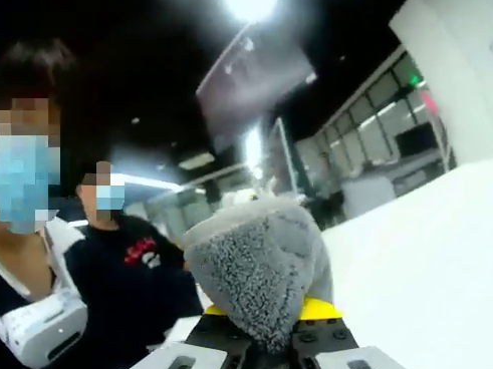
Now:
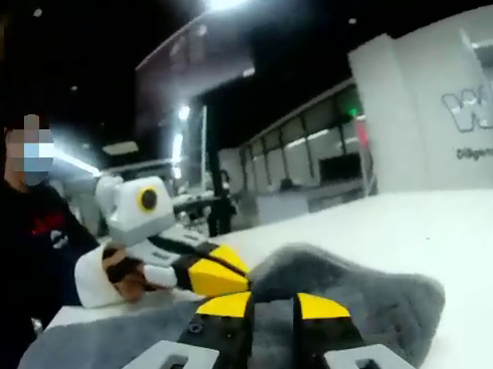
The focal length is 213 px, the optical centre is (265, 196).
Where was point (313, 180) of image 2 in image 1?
[393, 158]
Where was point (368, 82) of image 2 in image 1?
[418, 46]
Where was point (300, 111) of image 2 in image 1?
[364, 90]
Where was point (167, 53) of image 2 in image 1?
[222, 73]
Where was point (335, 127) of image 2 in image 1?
[401, 99]
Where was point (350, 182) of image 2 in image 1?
[429, 155]
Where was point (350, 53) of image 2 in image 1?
[391, 22]
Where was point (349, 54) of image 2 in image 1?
[390, 23]
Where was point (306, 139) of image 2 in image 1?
[377, 116]
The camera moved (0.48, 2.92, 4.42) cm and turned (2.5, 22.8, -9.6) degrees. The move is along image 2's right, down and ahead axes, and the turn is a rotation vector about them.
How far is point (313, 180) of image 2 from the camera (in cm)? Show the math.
Same point in image 1: (393, 158)
Lens distortion: too large to triangulate
Depth ≈ 428.3 cm
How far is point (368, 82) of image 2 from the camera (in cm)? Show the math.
Same point in image 1: (418, 46)
Lens distortion: too large to triangulate
Depth ≈ 216.8 cm
